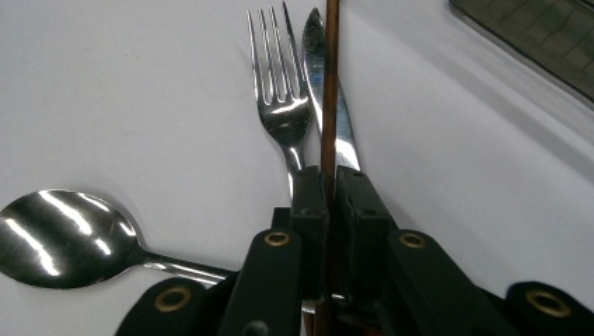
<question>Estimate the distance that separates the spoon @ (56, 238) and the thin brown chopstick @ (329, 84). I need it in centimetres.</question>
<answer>12.4 centimetres</answer>
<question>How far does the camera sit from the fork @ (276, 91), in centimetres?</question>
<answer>14.2 centimetres</answer>
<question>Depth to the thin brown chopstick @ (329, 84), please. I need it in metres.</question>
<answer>0.137 metres</answer>
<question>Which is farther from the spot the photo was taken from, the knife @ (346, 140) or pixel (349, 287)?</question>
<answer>the knife @ (346, 140)</answer>
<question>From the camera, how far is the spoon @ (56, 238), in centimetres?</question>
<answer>11.1 centimetres</answer>
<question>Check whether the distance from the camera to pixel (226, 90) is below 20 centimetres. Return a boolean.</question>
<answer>true</answer>
